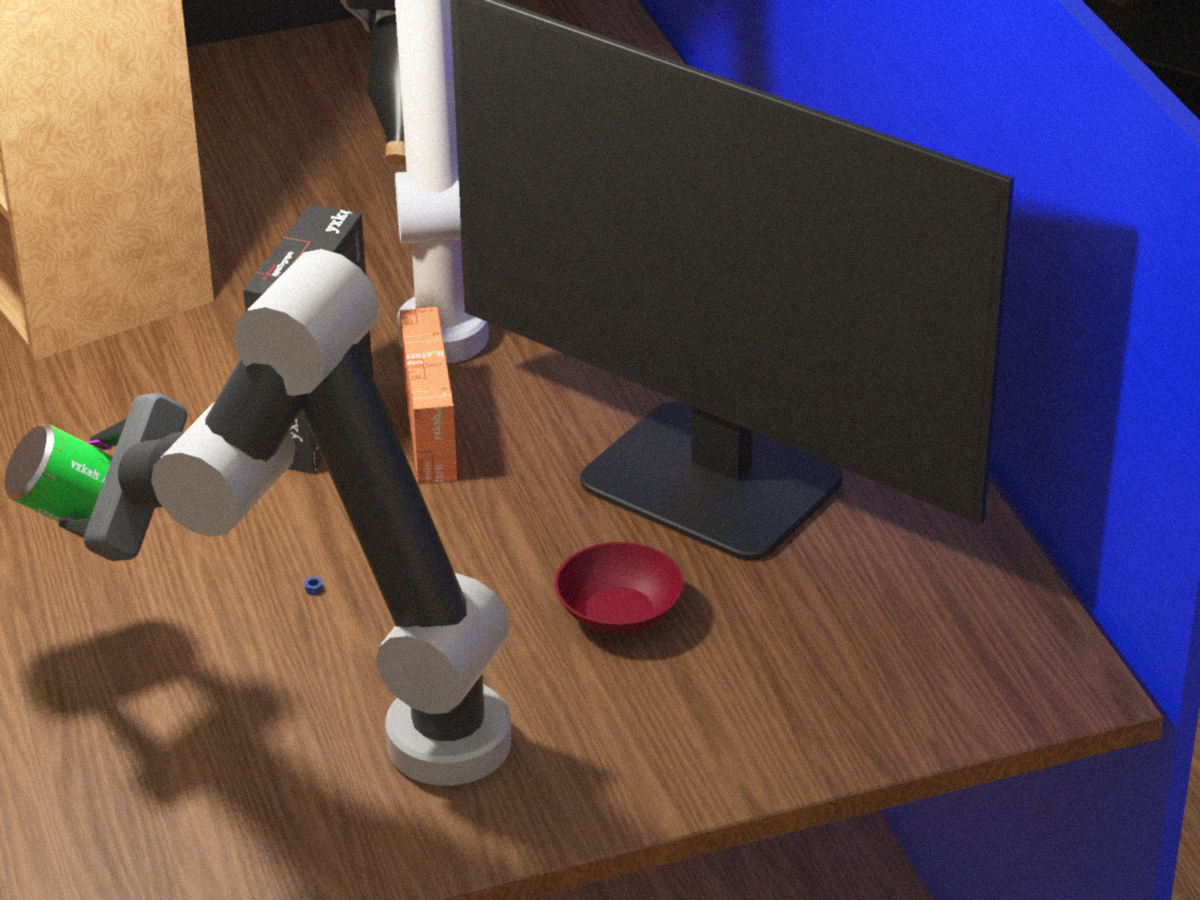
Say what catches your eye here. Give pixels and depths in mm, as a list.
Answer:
- box (428, 395): 2889 mm
- can (56, 474): 2600 mm

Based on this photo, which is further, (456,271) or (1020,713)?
(456,271)

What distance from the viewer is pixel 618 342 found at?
289.7 cm

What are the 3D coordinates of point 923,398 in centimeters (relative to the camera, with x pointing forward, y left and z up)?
(269.2, -29.3, 4.7)

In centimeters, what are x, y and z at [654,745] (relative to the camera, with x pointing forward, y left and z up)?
(262.7, -4.8, -26.1)

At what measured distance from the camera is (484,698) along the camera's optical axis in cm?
262.6

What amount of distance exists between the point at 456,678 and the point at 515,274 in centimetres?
56.6

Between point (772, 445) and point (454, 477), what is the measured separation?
0.318m

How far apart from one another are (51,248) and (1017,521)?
3.336ft

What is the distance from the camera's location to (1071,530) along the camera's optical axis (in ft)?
9.140

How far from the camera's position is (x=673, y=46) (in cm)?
364.4

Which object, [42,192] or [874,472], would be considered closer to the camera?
[874,472]

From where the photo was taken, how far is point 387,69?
3.260 meters

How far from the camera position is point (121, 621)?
2.769 m

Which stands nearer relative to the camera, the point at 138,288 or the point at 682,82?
the point at 682,82

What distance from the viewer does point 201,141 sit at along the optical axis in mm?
3449

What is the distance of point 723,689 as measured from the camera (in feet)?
8.807

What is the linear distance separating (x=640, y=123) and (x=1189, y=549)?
2.073 ft
